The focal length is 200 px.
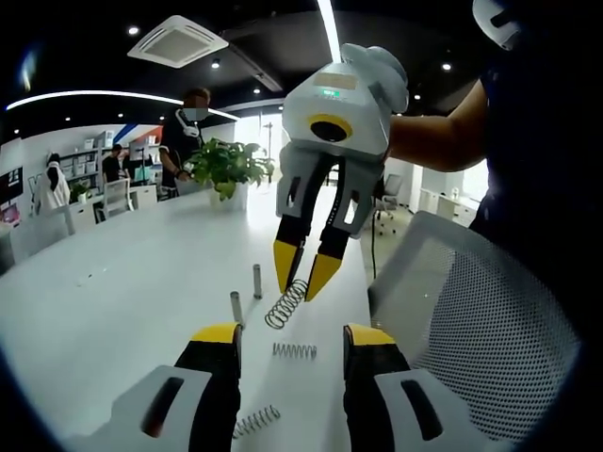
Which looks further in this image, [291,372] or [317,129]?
[291,372]

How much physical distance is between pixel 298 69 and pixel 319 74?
425.1cm

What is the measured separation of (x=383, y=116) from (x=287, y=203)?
9.8cm

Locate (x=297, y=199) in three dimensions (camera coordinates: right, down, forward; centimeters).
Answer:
(0.0, -2.8, 15.6)

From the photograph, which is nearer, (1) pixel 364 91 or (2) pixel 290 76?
(1) pixel 364 91

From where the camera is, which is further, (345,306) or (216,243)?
(216,243)

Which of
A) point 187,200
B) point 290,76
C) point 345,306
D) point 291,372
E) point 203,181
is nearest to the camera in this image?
point 291,372

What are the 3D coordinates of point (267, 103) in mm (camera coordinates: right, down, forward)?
(-777, -3342, 4260)

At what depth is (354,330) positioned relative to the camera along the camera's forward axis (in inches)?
3.83

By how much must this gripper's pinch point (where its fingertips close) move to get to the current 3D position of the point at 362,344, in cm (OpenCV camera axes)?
(2.9, -0.4, -3.0)

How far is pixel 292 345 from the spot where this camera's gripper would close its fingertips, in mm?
134

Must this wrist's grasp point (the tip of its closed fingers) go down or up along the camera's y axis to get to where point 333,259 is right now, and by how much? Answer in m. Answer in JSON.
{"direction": "up", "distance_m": 0.039}

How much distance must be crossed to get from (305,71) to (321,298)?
432.2 cm

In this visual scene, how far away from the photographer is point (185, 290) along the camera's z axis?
30.9 cm

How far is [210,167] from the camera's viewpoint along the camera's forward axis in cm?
72.9

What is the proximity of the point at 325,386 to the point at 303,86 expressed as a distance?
258 millimetres

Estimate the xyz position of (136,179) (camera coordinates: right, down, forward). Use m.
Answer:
(-3.090, -1.052, 2.792)

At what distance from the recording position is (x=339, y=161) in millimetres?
153

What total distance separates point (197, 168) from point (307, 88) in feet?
2.660

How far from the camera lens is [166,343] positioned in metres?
0.192

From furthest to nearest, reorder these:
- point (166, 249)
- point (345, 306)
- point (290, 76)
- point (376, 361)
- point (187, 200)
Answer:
point (290, 76)
point (187, 200)
point (166, 249)
point (345, 306)
point (376, 361)

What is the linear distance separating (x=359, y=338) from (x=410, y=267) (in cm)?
22.9

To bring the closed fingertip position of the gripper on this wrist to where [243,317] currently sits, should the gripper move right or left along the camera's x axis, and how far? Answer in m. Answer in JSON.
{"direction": "left", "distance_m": 0.082}

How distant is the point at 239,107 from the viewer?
4359 mm

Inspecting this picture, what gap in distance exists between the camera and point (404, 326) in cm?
22.8

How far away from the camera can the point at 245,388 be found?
0.517 ft

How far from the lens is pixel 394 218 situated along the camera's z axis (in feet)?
12.824
